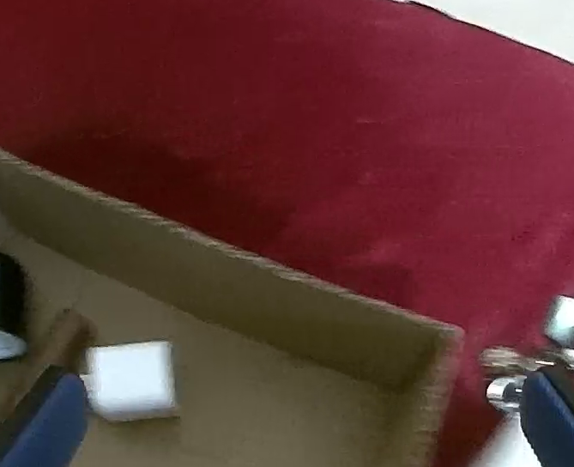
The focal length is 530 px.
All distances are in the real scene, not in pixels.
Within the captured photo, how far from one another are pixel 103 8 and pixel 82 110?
4.18 inches

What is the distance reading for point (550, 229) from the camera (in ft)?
0.821

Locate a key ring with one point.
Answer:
(519, 360)

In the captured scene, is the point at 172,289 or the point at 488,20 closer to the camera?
the point at 172,289

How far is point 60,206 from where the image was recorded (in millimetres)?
194

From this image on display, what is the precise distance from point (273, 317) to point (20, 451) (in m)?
0.122

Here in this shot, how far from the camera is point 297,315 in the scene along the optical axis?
0.183 meters

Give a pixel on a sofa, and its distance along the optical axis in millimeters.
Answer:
(232, 68), 304 millimeters

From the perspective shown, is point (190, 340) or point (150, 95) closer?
point (190, 340)

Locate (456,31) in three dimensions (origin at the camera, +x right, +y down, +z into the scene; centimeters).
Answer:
(11.6, -13.9, 33.1)

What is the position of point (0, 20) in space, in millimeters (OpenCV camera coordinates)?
(-222, -161, 337)

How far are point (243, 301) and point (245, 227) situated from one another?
62 mm

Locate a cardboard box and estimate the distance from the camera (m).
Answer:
[181,447], 0.195 m

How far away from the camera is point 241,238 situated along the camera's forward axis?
0.805 ft

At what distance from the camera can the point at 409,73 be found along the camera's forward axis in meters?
0.305

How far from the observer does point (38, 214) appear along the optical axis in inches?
8.31

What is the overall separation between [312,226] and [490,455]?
131mm

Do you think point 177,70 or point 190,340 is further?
point 177,70

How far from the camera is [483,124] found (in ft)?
0.936

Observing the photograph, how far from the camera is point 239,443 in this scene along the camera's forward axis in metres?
0.196
